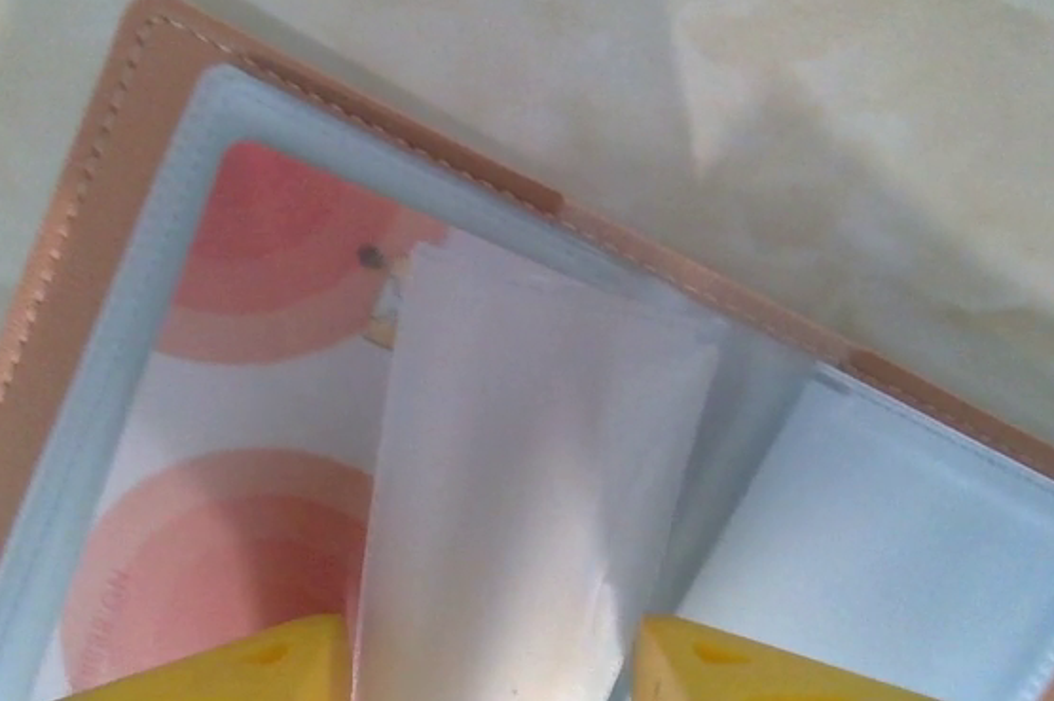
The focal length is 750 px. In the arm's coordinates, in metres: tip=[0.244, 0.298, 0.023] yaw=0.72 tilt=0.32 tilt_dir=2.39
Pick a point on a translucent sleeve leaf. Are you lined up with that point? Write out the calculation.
Translucent sleeve leaf: at (527, 516)
Where the gripper would land: (494, 653)
Gap right in the picture ≈ 0.004 m
Gap up in the picture ≈ 0.019 m
Picture right, in the arm's axes = (cos(yaw), sin(yaw)) = (cos(0.72), sin(0.72)) = (0.752, 0.659)
Picture up, in the arm's axes = (-sin(yaw), cos(yaw)) = (-0.659, 0.752)
Move = gap right × picture right + gap up × picture up = 0.004 × (0.752, 0.659) + 0.019 × (-0.659, 0.752) = (-0.010, 0.017) m
Target = tip + move = (0.244, 0.298) + (-0.010, 0.017) = (0.234, 0.315) m
Length of the move = √((-0.010)² + 0.017²) = 0.01972 m
Lined up (within 0.02 m)? 0.01972 < 0.02, so yes
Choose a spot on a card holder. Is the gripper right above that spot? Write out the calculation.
Card holder: at (907, 535)
Where the gripper would land: (494, 653)
Gap right in the picture ≈ 0.055 m
Gap up in the picture ≈ 0.013 m
Picture right, in the arm's axes = (cos(yaw), sin(yaw)) = (cos(0.72), sin(0.72)) = (0.752, 0.659)
Picture up, in the arm's axes = (-sin(yaw), cos(yaw)) = (-0.659, 0.752)
Move = gap right × picture right + gap up × picture up = 0.055 × (0.752, 0.659) + 0.013 × (-0.659, 0.752) = (0.033, 0.046) m
Target = tip + move = (0.244, 0.298) + (0.033, 0.046) = (0.277, 0.344) m
Length of the move = √(0.033² + 0.046²) = 0.057 m
Lined up (within 0.02 m)? 0.057 ≥ 0.02, so no
